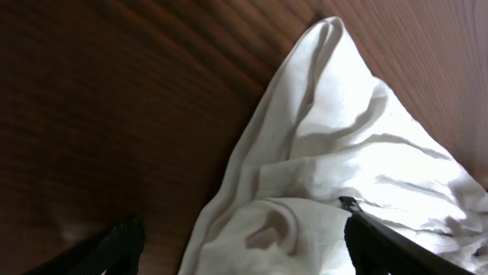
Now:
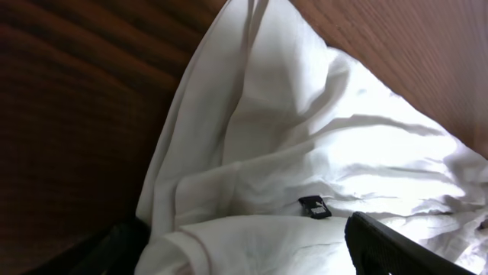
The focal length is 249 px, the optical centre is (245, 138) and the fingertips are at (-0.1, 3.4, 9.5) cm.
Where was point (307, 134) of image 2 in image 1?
[352, 143]
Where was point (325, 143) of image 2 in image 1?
[363, 153]
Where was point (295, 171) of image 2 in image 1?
[341, 172]
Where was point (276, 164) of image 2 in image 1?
[330, 163]
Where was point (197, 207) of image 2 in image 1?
[274, 188]
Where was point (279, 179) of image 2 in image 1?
[330, 176]
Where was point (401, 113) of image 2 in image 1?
[418, 136]
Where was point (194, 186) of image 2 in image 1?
[274, 171]
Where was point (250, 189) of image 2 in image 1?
[312, 181]
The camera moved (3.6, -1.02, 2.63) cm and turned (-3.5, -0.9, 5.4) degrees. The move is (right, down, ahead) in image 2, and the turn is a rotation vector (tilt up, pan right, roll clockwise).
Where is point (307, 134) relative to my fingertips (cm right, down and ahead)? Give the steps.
In image 1: (352, 143)
Lens distortion: small
Without the rotation = (352, 143) rotated by (3.5, 0.9, -5.4) degrees = (356, 117)
Disparity in x = 356 - 307 = 49 px
Pixels from centre = 356 - 245 = 111 px
Depth = (focal length * move right - pixels from centre * move ahead) / disparity = (249 * 3.6 - 111 * 2.63) / 49 = (896.4 - 291.93) / 49 = 604.47 / 49 = 12.3 cm
Right of the camera = (x - centre x) * depth / focal length = (307 - 245) * 12.3 / 249 = 3.1 cm
Down from the camera = (y - centre y) * depth / focal length = (134 - 138) * 12.3 / 249 = -0.2 cm
From the fingertips = (right, down, depth) - fingertips = (3.1, -0.2, 12.3) - (-0.1, 3.4, 9.5) = (3.2, -3.6, 2.8) cm
Between the fingers? no
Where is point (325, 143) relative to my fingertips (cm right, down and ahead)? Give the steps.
In image 1: (363, 153)
Lens distortion: small
Without the rotation = (363, 153) rotated by (3.5, 0.9, -5.4) degrees = (368, 126)
Disparity in x = 368 - 325 = 43 px
Pixels from centre = 368 - 245 = 123 px
Depth = (focal length * move right - pixels from centre * move ahead) / disparity = (249 * 3.6 - 123 * 2.63) / 43 = (896.4 - 323.49) / 43 = 572.91 / 43 = 13.3 cm
Right of the camera = (x - centre x) * depth / focal length = (325 - 245) * 13.3 / 249 = 4.3 cm
Down from the camera = (y - centre y) * depth / focal length = (143 - 138) * 13.3 / 249 = 0.3 cm
From the fingertips = (right, down, depth) - fingertips = (4.3, 0.3, 13.3) - (-0.1, 3.4, 9.5) = (4.4, -3.1, 3.8) cm
Between the fingers? no
